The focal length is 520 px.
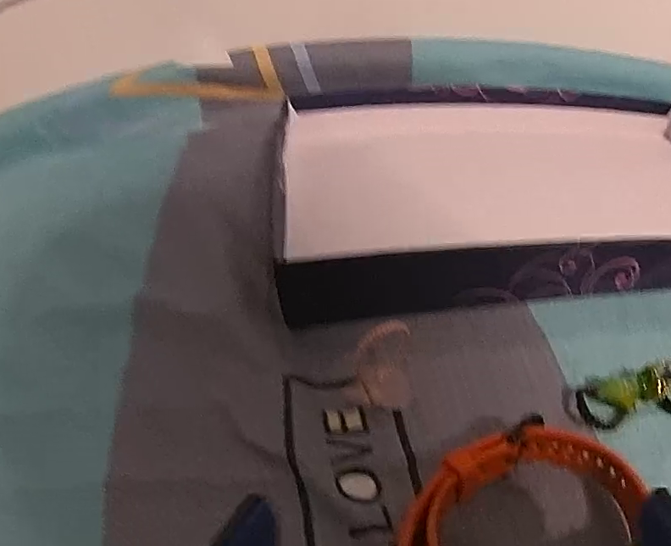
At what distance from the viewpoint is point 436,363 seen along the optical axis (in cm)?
17.9

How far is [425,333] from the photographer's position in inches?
7.54

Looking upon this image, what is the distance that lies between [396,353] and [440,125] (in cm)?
20.2

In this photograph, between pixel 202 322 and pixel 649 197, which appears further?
pixel 649 197

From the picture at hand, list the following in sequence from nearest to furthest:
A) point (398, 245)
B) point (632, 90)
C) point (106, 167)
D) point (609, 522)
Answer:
1. point (609, 522)
2. point (398, 245)
3. point (106, 167)
4. point (632, 90)

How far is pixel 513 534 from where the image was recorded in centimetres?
12.5

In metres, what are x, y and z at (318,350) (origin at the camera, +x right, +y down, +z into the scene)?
(-0.007, 0.028, 0.188)

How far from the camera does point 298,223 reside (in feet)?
0.83

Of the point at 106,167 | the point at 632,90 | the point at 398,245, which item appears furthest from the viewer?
the point at 632,90

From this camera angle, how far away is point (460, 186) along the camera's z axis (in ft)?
0.90

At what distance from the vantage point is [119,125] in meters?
0.40

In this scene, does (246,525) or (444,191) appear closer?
(246,525)

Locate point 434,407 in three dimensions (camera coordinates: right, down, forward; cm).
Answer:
(3.2, 4.4, 16.4)

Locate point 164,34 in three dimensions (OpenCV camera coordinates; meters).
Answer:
(-0.147, -0.195, 0.380)

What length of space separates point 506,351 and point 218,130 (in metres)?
0.27

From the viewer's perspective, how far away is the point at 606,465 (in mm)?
128

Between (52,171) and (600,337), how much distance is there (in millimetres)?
389

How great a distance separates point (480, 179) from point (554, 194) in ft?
0.14

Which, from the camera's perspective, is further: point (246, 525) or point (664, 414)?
point (664, 414)

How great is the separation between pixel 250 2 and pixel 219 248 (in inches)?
9.45

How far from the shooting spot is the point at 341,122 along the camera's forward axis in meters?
0.33

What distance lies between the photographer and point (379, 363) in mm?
181

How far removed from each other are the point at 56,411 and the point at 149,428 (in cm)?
4.6
